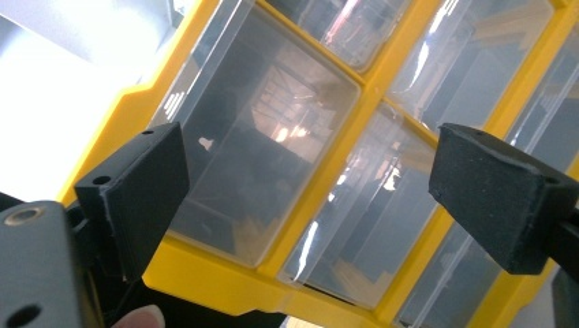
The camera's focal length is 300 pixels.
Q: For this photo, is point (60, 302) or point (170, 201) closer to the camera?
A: point (60, 302)
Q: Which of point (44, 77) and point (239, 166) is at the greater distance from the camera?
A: point (44, 77)
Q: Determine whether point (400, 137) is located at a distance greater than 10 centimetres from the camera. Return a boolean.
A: True
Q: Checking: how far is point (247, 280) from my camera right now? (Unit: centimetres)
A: 15.6
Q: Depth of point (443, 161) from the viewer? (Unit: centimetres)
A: 9.6
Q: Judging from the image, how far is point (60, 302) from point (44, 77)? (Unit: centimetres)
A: 166.4
